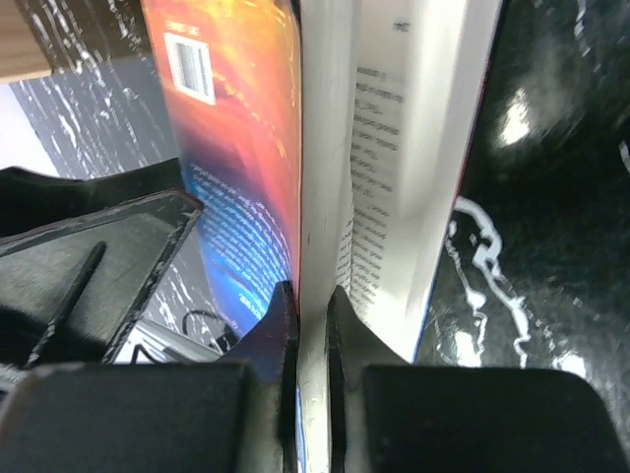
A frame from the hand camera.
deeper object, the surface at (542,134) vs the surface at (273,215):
the surface at (273,215)
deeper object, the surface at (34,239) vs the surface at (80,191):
the surface at (80,191)
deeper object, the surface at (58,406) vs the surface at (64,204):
the surface at (64,204)
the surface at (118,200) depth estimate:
8.8 inches
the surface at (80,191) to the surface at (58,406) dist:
8.9 inches
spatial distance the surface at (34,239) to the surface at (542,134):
6.4 inches
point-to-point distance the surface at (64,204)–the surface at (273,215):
5.7 inches
